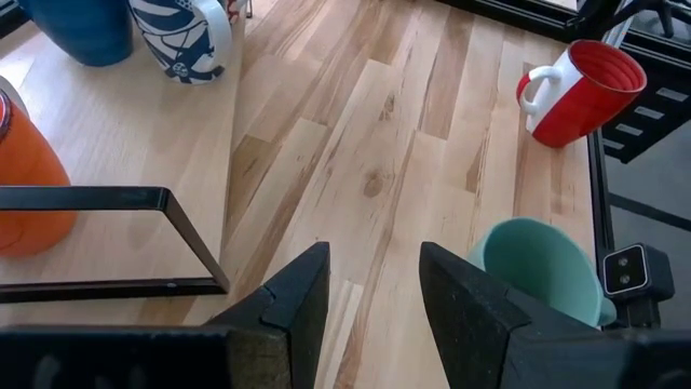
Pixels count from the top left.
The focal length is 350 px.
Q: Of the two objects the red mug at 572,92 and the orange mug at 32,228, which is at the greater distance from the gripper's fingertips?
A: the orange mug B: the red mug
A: B: the red mug
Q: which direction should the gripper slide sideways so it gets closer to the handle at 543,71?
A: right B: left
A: A: right
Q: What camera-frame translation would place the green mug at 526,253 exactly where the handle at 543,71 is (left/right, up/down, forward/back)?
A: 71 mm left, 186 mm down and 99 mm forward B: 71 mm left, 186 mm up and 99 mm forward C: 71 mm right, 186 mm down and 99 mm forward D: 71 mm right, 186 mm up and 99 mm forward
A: D: 71 mm right, 186 mm up and 99 mm forward
